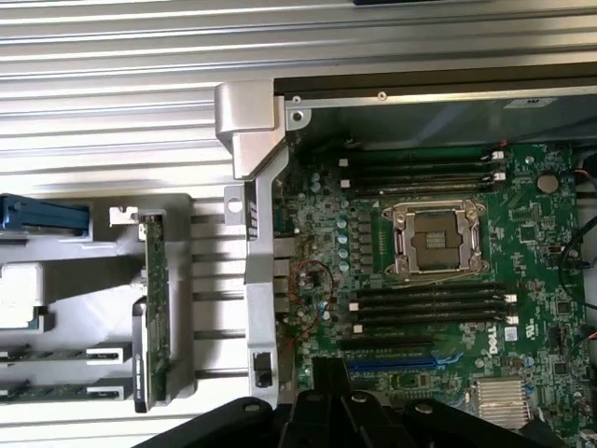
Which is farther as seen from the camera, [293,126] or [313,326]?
[313,326]

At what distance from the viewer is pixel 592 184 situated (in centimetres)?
33.4

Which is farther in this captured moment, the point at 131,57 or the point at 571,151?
the point at 131,57

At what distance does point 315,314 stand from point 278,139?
19.8cm

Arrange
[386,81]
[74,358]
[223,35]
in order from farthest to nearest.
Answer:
[223,35], [74,358], [386,81]

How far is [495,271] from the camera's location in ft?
1.169

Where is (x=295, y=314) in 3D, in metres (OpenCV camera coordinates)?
(-0.002, 0.083, 0.356)

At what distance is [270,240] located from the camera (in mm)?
226

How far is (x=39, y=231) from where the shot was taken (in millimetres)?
292

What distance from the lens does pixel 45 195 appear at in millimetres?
384

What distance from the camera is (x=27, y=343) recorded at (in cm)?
36.8

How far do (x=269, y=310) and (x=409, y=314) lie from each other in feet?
0.636

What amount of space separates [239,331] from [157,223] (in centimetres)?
13.9

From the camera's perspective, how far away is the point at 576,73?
0.214m

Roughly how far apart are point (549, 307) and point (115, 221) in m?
0.395

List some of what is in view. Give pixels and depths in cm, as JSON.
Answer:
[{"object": "square processor socket", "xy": [439, 242], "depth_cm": 35.7}, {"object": "ram", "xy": [153, 308], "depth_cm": 30.8}]

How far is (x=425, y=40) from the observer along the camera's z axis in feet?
1.245

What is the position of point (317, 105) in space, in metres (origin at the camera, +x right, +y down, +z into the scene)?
(0.012, -0.072, 0.214)
